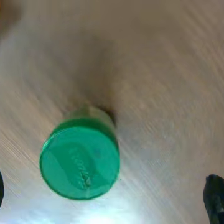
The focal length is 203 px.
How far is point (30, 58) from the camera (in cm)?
22.6
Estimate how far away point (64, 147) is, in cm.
15.3
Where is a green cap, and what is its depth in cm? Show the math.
Location: (80, 163)
Endpoints: (79, 118), (79, 199)
Span in the image = 199 - 118 = 81 px
Actual span ≈ 6.5 cm
Depth = focal length * actual span / span in the image = 203 * 6.5 / 81 = 16.3 cm
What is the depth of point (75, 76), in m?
0.230
